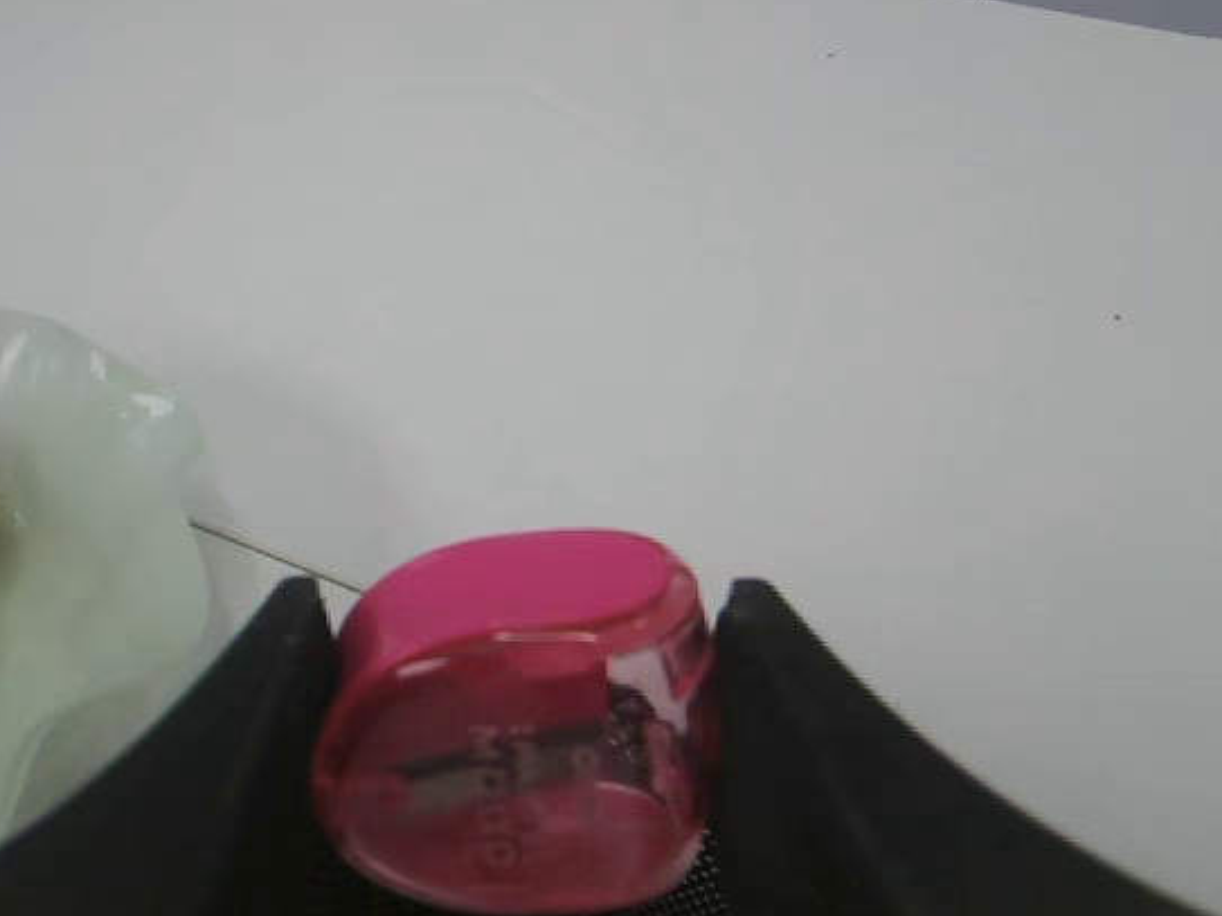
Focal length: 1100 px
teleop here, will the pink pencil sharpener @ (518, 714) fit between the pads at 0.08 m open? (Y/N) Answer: Y
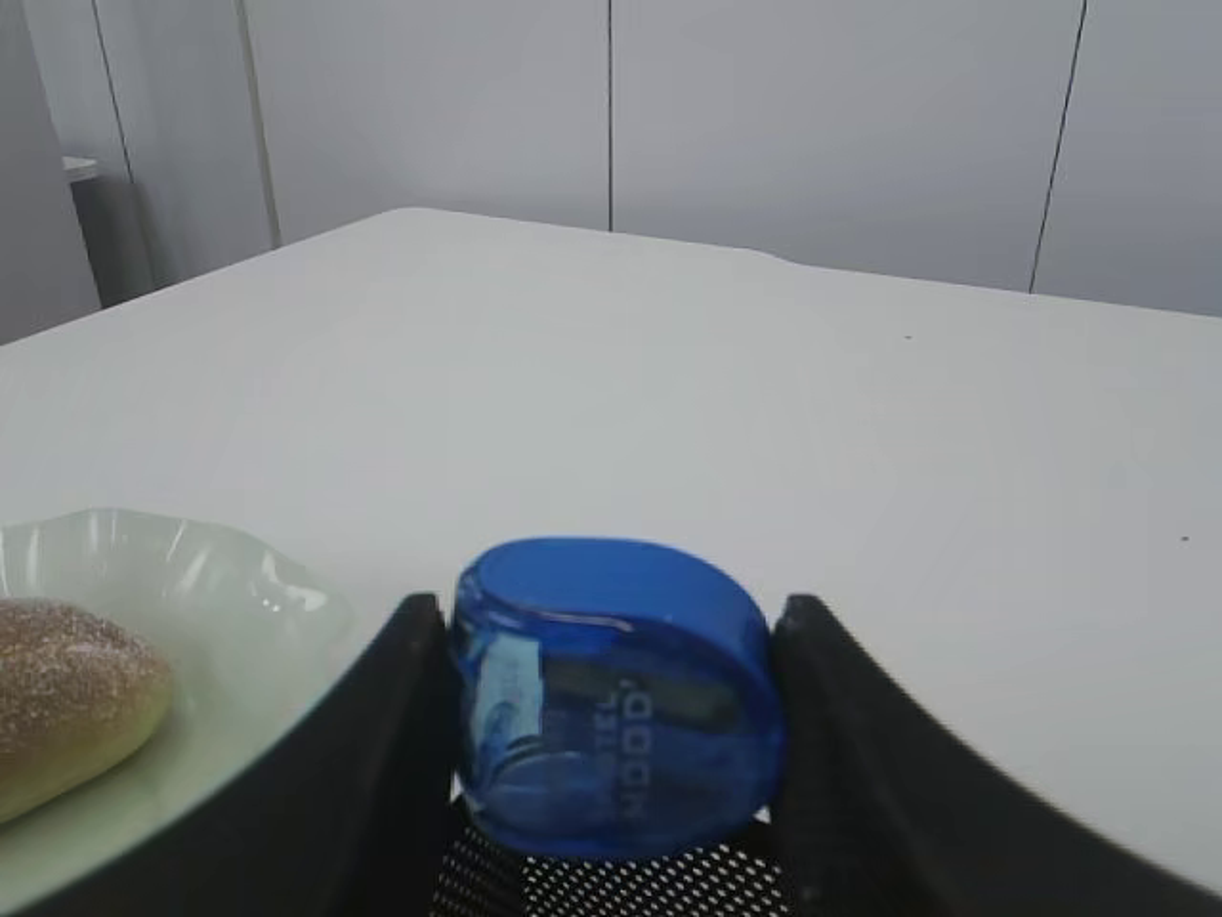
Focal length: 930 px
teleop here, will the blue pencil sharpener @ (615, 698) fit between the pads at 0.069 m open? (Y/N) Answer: Y
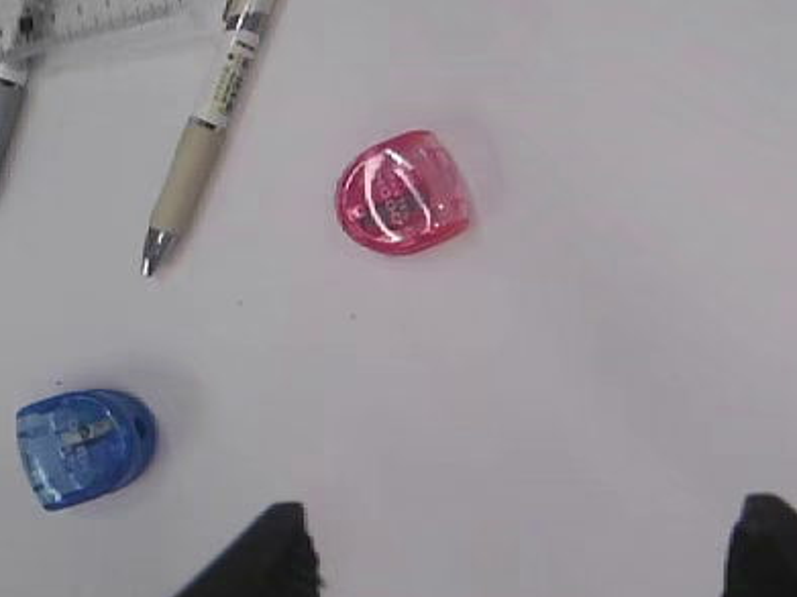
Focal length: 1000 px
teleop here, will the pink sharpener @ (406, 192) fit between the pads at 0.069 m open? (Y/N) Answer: Y
